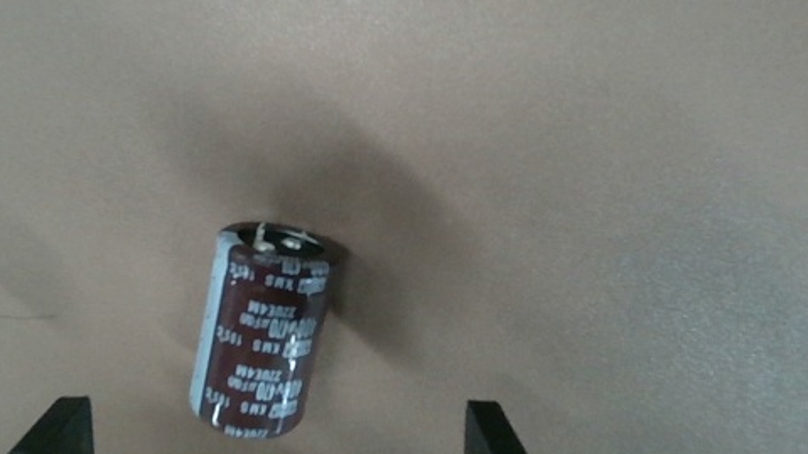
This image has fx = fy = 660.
Seen from the wrist camera, the electrolytic capacitor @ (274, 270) sits off the gripper axis vertically, at 4.5 centimeters up.
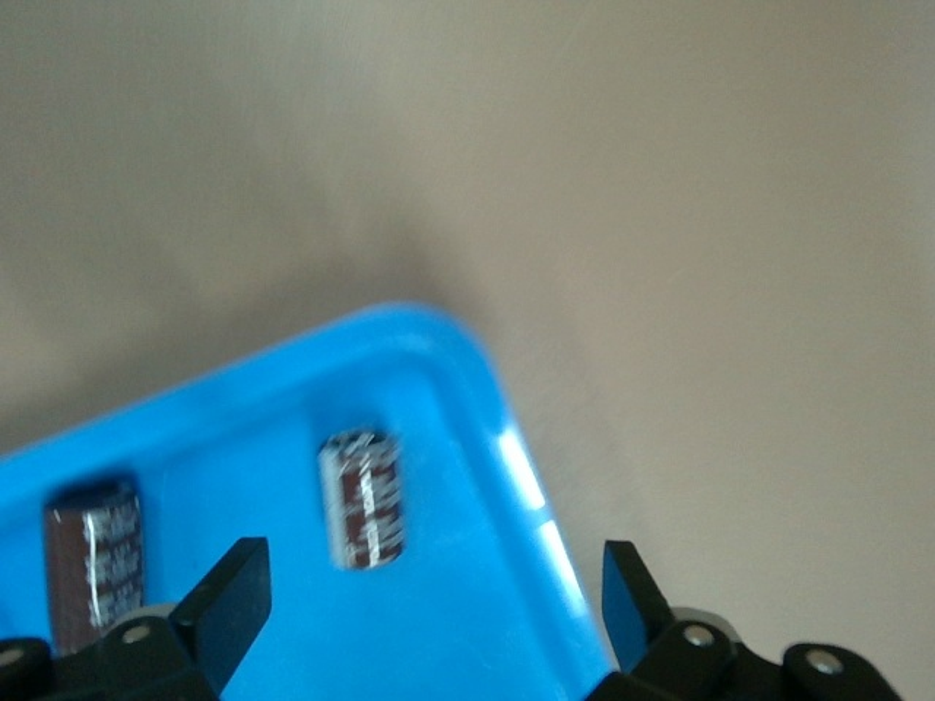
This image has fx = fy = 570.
Seen from the wrist camera, the electrolytic capacitor @ (358, 460) sits off the gripper axis vertically, at 2.0 centimeters up.
